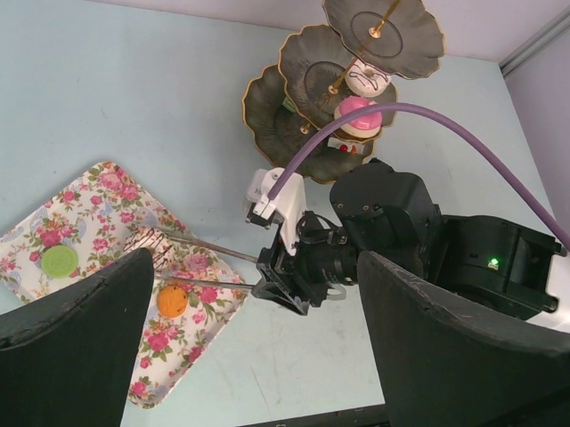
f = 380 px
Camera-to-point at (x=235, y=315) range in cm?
approx. 55.0 centimeters
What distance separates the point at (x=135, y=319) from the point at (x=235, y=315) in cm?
approx. 43.9 centimeters
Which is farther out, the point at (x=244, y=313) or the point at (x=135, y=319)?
the point at (x=244, y=313)
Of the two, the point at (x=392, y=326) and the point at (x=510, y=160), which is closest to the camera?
the point at (x=392, y=326)
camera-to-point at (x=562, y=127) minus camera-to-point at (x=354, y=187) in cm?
approx. 57.2 centimeters
